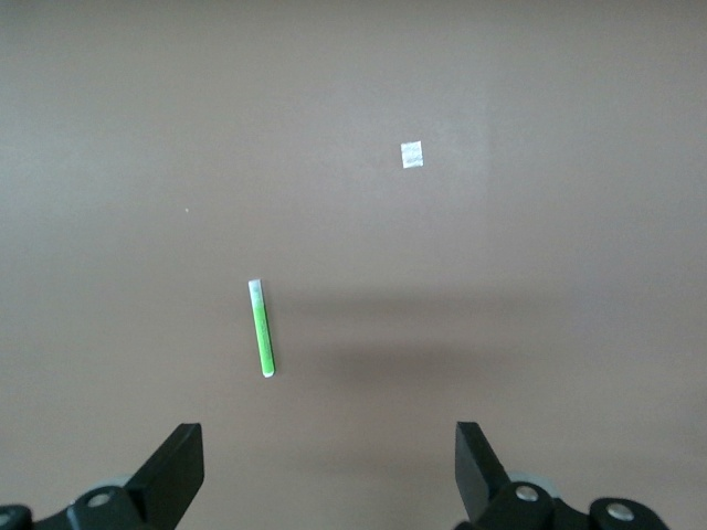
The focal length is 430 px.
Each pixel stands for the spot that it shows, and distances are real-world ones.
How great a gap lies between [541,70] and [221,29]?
1.282ft

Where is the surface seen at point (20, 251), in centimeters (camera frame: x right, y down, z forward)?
(-48.2, -2.7, 60.8)

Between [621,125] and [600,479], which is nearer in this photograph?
[621,125]

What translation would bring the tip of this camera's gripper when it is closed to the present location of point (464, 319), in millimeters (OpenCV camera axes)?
(147, 1, 378)

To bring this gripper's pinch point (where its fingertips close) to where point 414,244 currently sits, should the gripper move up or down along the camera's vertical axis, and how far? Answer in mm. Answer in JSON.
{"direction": "up", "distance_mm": 94}

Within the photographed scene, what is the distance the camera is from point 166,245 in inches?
22.80

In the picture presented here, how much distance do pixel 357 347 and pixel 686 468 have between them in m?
0.439

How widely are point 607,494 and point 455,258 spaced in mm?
366

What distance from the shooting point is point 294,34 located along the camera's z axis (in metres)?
0.520

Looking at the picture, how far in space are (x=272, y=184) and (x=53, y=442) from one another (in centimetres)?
52.2

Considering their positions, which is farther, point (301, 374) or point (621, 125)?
point (301, 374)

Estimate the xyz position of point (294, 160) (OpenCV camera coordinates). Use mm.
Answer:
(-79, -138, 541)

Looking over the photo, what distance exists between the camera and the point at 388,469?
58.4 centimetres

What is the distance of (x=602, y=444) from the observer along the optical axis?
0.542 m

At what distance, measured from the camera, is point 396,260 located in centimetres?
54.3

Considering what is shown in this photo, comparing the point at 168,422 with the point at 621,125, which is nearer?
the point at 621,125

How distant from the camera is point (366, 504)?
1.951ft

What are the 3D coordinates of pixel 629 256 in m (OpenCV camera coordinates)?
(0.325, -0.016, 0.507)

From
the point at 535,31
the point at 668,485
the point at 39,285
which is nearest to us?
the point at 535,31

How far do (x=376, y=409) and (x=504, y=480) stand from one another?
478mm

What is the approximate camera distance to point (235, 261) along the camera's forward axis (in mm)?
570

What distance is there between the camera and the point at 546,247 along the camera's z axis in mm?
518

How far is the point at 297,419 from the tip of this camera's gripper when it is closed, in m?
0.455

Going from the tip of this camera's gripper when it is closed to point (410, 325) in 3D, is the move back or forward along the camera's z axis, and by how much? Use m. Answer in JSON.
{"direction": "forward", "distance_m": 0.388}

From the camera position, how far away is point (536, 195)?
51.1 centimetres

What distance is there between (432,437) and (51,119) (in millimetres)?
669

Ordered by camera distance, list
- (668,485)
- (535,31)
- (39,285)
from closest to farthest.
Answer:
(535,31) < (668,485) < (39,285)
